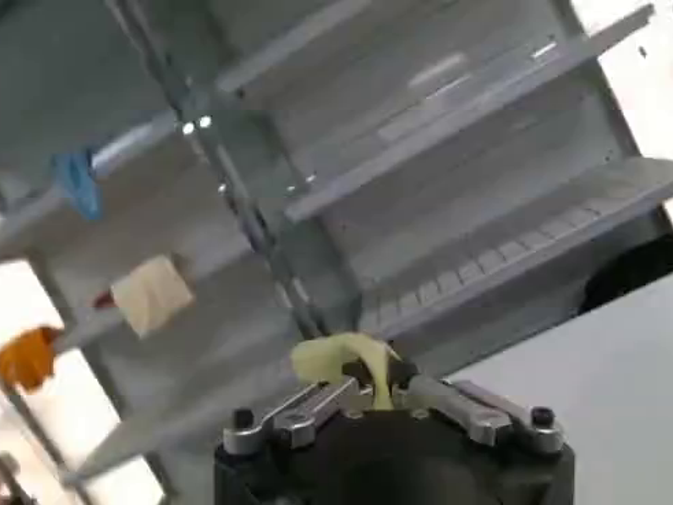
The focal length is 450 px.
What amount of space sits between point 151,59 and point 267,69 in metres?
0.25

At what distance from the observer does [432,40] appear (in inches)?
52.15

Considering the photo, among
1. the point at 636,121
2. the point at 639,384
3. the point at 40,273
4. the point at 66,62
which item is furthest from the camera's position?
the point at 40,273

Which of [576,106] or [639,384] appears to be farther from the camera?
[576,106]

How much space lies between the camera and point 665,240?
1.15m

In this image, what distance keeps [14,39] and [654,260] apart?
1958mm

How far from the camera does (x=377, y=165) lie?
101.1 cm

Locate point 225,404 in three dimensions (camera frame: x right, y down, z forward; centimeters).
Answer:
(-29.3, 40.0, 119.7)

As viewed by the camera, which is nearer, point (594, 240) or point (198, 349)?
point (594, 240)

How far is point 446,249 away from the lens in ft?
4.49

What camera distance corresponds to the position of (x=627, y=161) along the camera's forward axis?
48.60 inches

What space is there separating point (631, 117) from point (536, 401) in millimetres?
1160

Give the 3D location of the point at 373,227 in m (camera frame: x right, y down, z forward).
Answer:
(0.116, -0.079, 1.414)

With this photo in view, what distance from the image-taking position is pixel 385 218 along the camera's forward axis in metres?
1.41

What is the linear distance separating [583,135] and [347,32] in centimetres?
74.5

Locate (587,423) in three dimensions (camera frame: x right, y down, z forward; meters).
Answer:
(0.240, 0.164, 0.421)

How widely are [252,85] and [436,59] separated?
0.56m

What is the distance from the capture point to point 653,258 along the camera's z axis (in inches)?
45.01

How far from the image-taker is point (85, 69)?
1417 millimetres

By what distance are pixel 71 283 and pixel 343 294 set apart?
0.95 meters

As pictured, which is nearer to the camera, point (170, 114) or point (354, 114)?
point (170, 114)

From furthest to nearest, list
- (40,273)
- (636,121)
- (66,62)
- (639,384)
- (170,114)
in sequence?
(40,273) → (66,62) → (636,121) → (170,114) → (639,384)

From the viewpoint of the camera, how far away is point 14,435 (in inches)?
78.62
